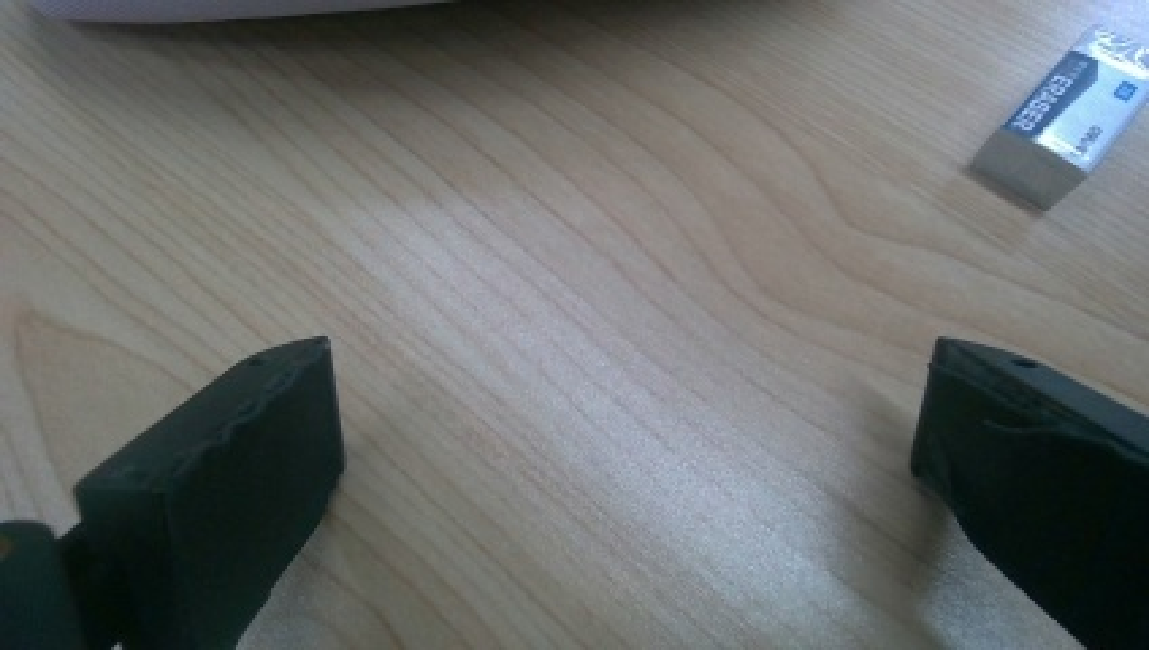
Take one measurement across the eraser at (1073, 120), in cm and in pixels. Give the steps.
Real span ≈ 1.8 cm
Edges: (1037, 88), (1107, 151)
Span in pixels = √((1107 − 1037)² + (151 − 88)²) = 94 px
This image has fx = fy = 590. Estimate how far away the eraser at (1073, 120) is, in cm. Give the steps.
Depth = focal length × real span / span in pixels = 590 × 1.8 / 94 = 11.3 cm
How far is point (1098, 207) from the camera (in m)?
0.119
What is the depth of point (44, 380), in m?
0.104
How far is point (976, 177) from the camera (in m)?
0.123
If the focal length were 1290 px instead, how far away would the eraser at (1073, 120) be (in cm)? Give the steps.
Depth = focal length × real span / span in pixels = 1290 × 1.8 / 94 = 24.7 cm
